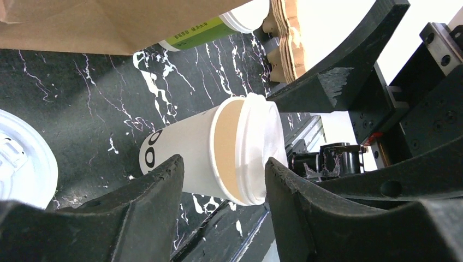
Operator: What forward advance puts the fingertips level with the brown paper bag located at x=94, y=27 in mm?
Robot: 92
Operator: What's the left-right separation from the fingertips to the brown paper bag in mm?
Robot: left 98
